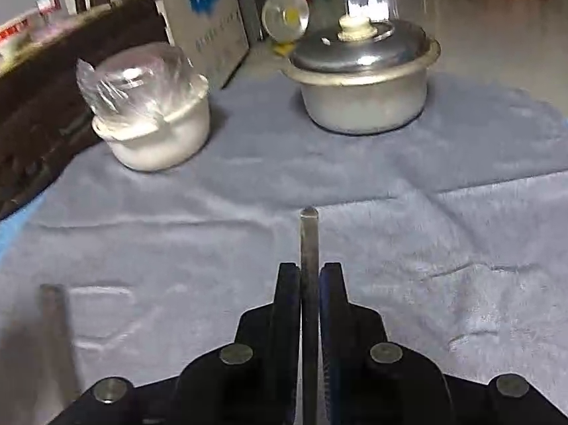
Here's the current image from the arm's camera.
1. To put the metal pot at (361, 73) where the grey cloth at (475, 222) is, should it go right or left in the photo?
right
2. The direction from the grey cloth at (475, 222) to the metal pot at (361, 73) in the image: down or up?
up
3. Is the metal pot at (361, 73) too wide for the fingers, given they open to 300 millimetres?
No.
